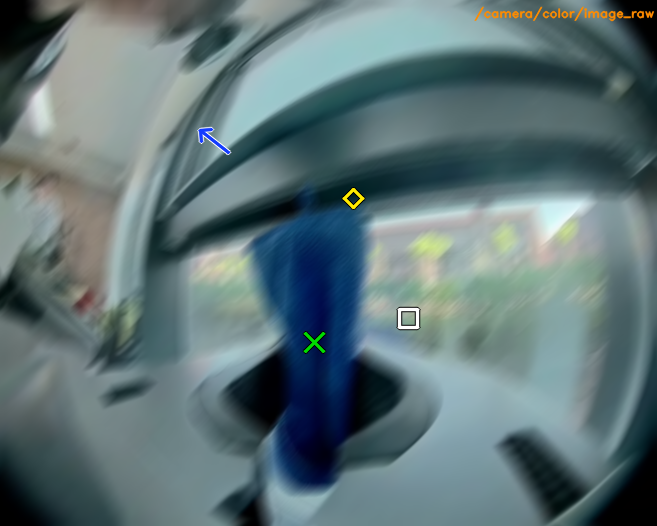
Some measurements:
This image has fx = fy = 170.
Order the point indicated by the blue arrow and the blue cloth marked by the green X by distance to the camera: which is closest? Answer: the blue cloth marked by the green X
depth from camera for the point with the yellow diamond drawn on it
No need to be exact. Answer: around 172 millimeters
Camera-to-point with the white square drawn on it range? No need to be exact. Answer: around 180 millimeters
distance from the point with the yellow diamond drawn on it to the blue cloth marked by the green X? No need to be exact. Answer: around 151 millimeters
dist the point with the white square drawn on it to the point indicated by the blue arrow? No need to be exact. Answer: around 727 millimeters
